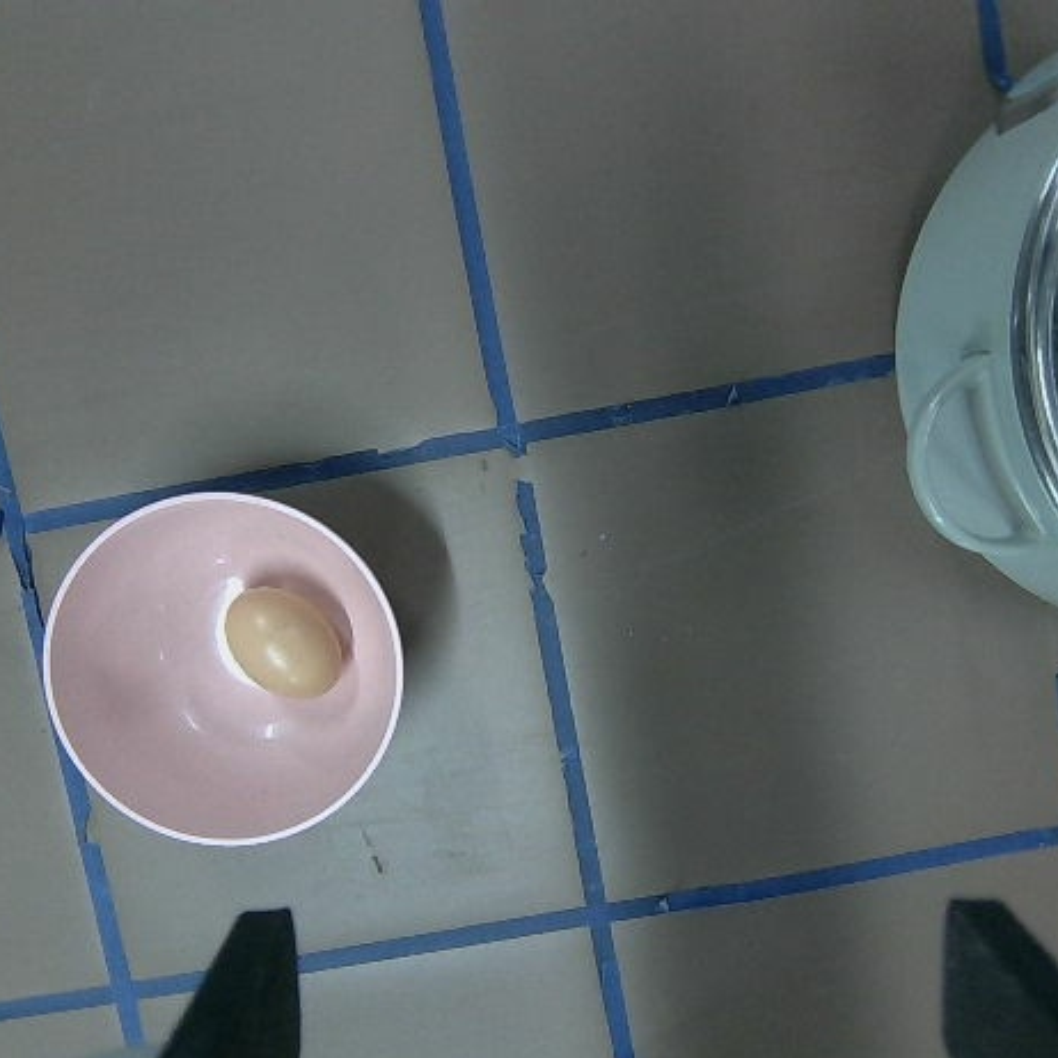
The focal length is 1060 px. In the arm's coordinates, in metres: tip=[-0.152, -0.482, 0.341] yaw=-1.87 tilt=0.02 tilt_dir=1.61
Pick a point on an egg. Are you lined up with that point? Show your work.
Egg: pixel (282, 640)
Where the gripper would land: (570, 593)
Error right in the image ≈ -0.128 m
Error up in the image ≈ -0.013 m
Image right, in the arm's axes = (cos(yaw), sin(yaw)) = (cos(-1.87), sin(-1.87)) = (-0.295, -0.956)
Image up, in the arm's axes = (-sin(yaw), cos(yaw)) = (0.956, -0.295)
Move = error right × image right + error up × image up = -0.128 × (-0.295, -0.956) + (-0.013) × (0.956, -0.295) = (0.025, 0.126) m
Goal = tip + move = (-0.152, -0.482) + (0.025, 0.126) = (-0.127, -0.356) m
Distance to move = √(0.025² + 0.126²) = 0.128 m
Lined up (within 0.02 m)? 0.128 ≥ 0.02, so no
